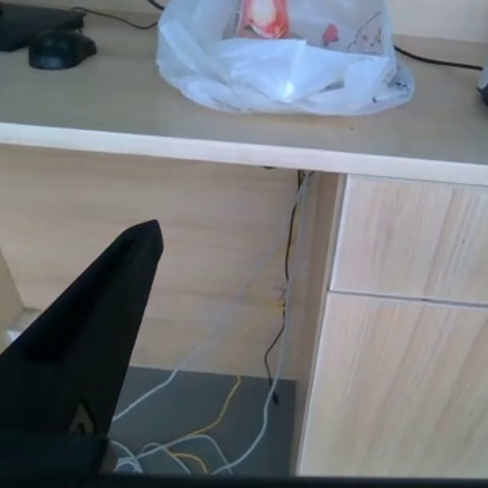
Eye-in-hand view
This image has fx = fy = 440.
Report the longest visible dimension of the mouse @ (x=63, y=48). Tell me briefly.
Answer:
The object referred to as the mouse @ (x=63, y=48) is roughly 74 millimeters long.
